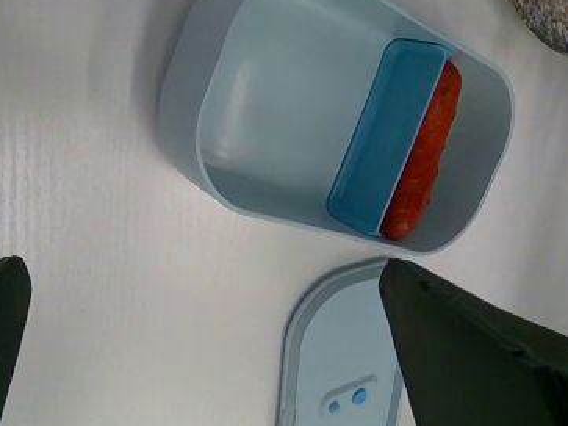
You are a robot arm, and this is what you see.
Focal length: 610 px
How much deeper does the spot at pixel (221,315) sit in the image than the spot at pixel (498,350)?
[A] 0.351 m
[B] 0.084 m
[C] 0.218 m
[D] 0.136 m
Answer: C
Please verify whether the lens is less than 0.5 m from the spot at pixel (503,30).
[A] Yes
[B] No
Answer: A
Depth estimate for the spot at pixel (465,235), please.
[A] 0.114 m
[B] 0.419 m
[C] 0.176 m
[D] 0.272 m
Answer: B
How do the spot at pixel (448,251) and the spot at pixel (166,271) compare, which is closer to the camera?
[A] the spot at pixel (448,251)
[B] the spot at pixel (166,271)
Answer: B
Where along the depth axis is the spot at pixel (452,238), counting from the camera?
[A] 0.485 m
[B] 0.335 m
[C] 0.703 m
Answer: B
